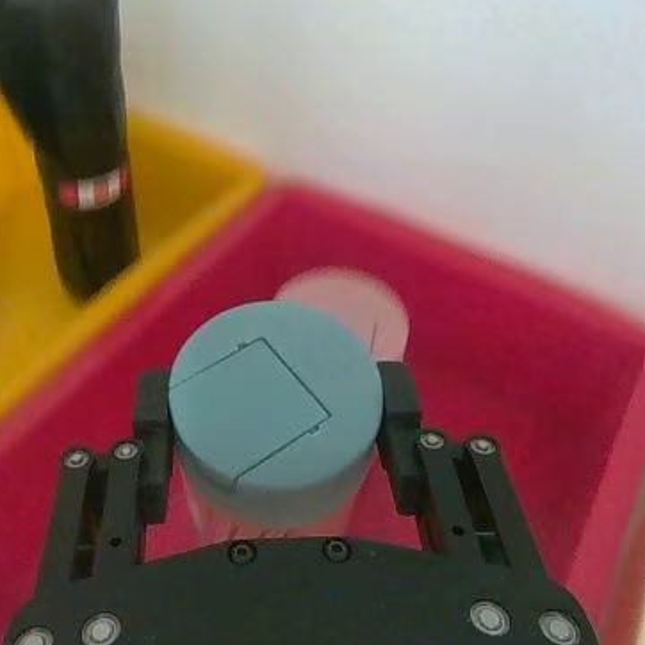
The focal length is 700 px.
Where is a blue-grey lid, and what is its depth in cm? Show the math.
Location: (273, 383)
Opposite edges: (275, 302), (275, 522)
Size in the image = 522 - 302 = 220 px
Actual size ≈ 4.8 cm
Depth = focal length * actual size / size in the image = 700 * 4.8 / 220 = 15.3 cm
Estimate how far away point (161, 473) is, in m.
0.14
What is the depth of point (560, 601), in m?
0.09
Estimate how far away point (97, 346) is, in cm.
25.6
